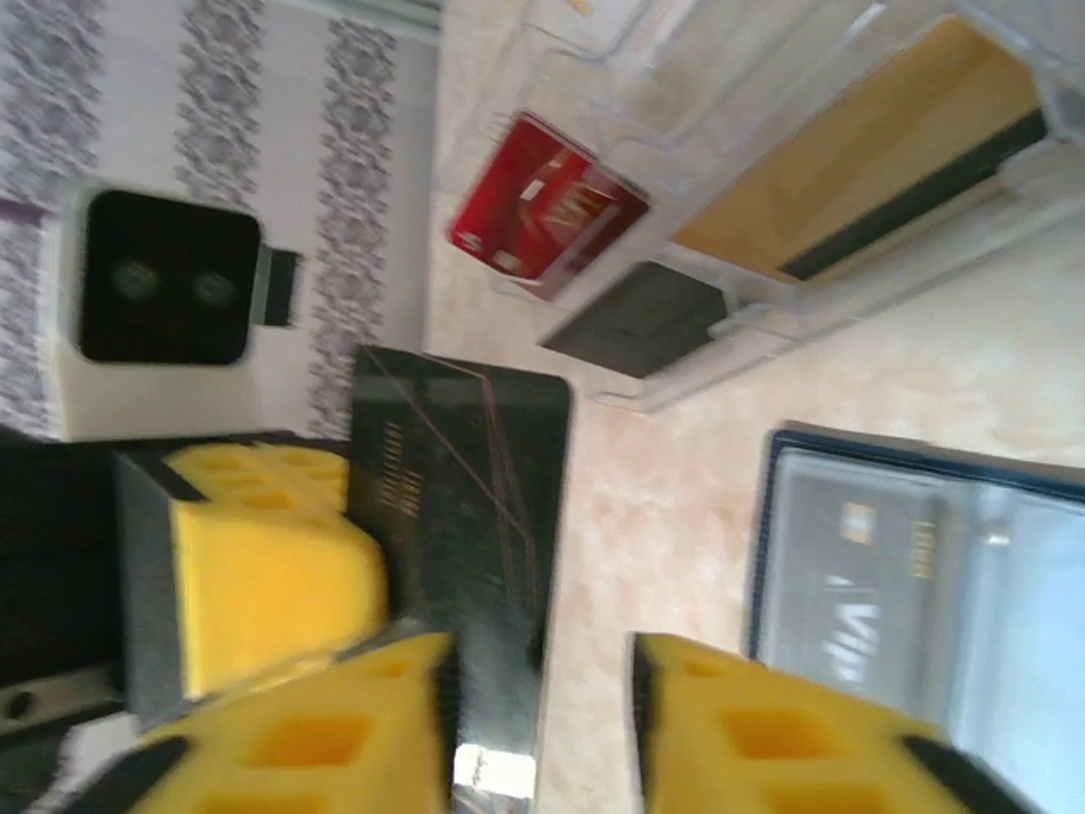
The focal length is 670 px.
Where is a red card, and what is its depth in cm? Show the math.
Pixel: (546, 195)
Edge pixels: (483, 174), (604, 249)
Size in the image = √((604 − 483)² + (249 − 174)²) = 142 px
Actual size ≈ 5.3 cm
Depth = focal length × actual size / size in the image = 670 × 5.3 / 142 = 25.0 cm
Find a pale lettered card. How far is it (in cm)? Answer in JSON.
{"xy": [873, 567], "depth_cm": 18.7}
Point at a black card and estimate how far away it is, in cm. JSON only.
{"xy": [461, 492], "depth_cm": 10.1}
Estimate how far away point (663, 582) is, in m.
0.297
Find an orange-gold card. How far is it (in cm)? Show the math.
Pixel: (858, 161)
Edge pixels: (736, 263), (1017, 62)
Size in the image = √((1017 − 736)² + (263 − 62)²) = 345 px
Actual size ≈ 8.6 cm
Depth = focal length × actual size / size in the image = 670 × 8.6 / 345 = 16.7 cm
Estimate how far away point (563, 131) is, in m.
0.217
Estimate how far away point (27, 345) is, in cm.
59.0
